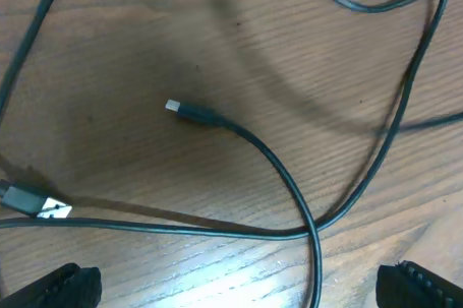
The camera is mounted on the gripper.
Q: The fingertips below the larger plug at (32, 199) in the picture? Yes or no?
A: yes
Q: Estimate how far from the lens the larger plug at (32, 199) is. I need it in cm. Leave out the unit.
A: 16.7
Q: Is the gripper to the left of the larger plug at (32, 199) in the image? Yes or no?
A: no
